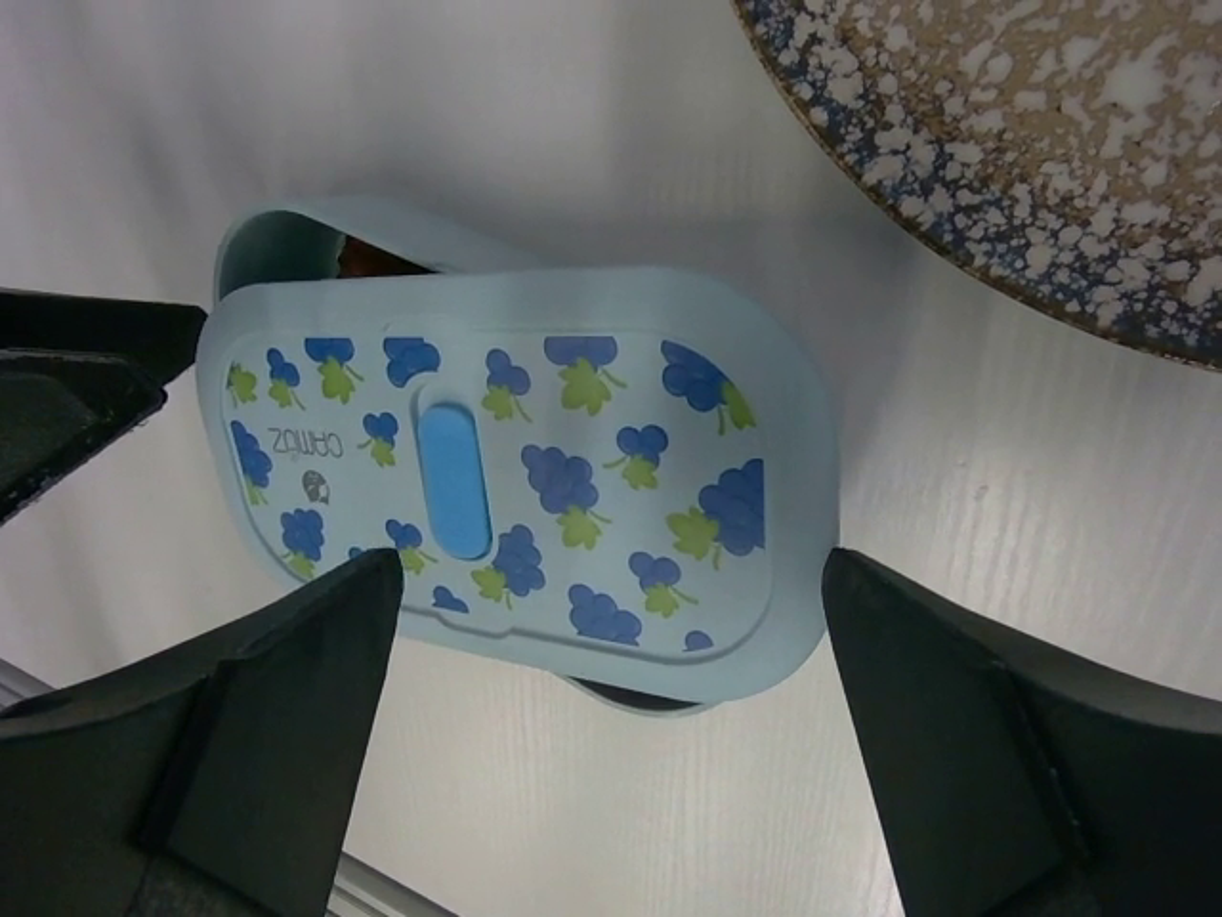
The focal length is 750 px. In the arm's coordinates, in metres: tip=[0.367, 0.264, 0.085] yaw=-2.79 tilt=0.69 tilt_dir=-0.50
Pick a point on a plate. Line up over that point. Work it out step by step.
Plate: pixel (1037, 138)
Where the gripper would land: (656, 523)
Gap right in the image ≈ 0.062 m
Gap up in the image ≈ 0.079 m
Image right, in the arm's axes = (cos(yaw), sin(yaw)) = (cos(-2.79), sin(-2.79)) = (-0.939, -0.344)
Image up, in the arm's axes = (-sin(yaw), cos(yaw)) = (0.344, -0.939)
Move = gap right * image right + gap up * image up = 0.062 * (-0.939, -0.344) + 0.079 * (0.344, -0.939) = (-0.031, -0.096) m
Target = tip + move = (0.367, 0.264) + (-0.031, -0.096) = (0.336, 0.168) m
Distance to move = sqrt((-0.031)^2 + (-0.096)^2) = 0.101 m
Lined up before moving (within 0.02 m)? 0.101 >= 0.02, so no
